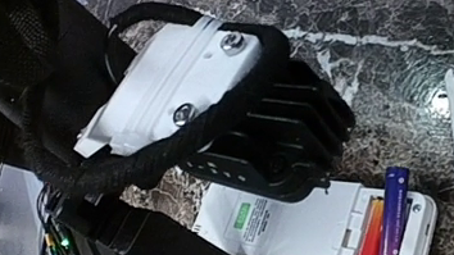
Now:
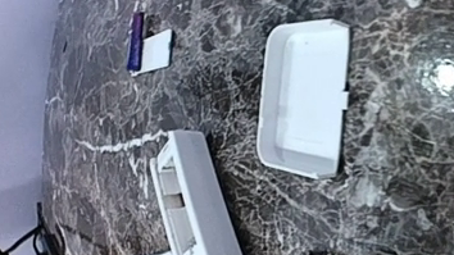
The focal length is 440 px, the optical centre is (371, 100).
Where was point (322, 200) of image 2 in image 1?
out of view
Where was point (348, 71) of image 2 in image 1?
out of view
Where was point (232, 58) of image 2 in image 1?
out of view
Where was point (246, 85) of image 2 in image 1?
out of view
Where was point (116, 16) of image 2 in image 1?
out of view
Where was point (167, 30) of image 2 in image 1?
out of view
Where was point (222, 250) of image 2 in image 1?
out of view
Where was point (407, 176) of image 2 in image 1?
out of view
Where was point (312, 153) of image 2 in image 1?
out of view
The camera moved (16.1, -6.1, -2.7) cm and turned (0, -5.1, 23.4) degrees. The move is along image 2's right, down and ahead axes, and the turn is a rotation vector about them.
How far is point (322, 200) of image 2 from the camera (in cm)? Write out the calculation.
In image 1: out of view, so can't triangulate
Depth by eye ≈ 16.0 cm
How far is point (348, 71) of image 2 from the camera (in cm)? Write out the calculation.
In image 1: out of view, so can't triangulate
Depth by eye ≈ 15.7 cm
